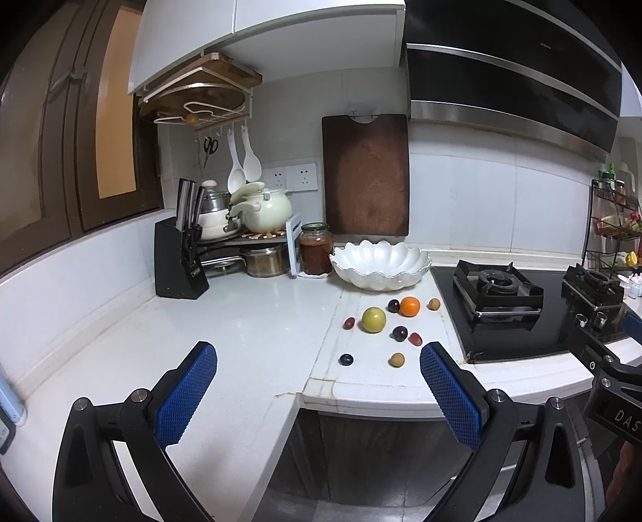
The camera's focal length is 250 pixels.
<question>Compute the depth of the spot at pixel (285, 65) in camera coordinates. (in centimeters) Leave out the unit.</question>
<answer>54.0</answer>
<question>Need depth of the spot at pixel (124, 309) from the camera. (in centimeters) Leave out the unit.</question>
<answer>54.8</answer>
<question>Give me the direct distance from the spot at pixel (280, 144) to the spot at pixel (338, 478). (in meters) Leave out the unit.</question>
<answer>1.028</answer>
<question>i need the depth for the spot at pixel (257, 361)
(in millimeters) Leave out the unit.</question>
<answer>400</answer>
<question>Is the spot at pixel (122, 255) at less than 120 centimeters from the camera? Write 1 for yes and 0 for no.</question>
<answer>1</answer>
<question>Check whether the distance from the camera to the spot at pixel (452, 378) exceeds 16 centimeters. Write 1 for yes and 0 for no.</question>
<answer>0</answer>
